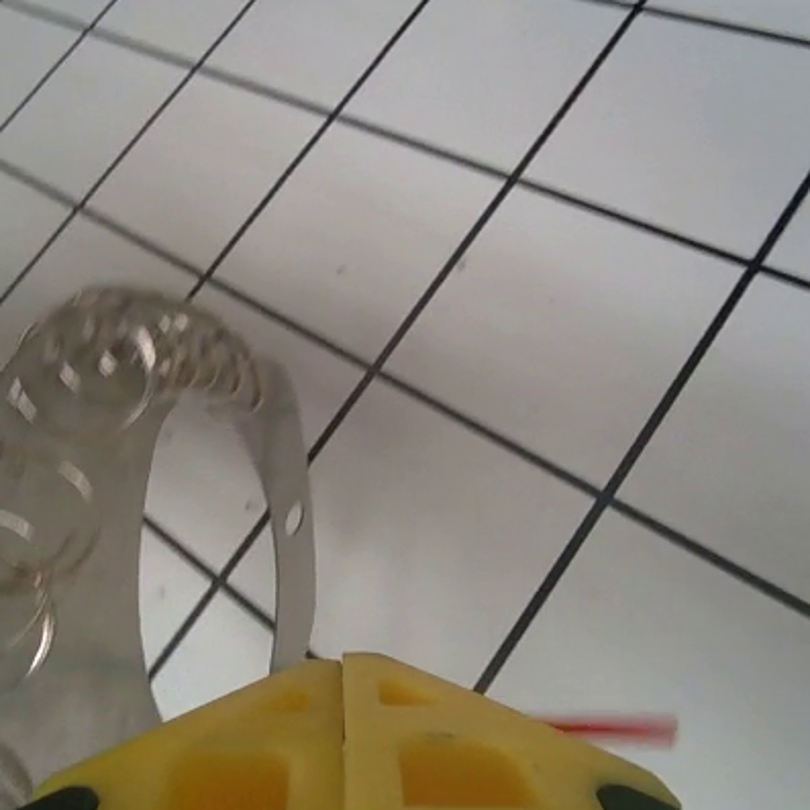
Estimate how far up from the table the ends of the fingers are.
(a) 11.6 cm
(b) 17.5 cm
(b)
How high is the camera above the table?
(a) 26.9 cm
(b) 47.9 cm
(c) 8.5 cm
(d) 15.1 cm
(a)
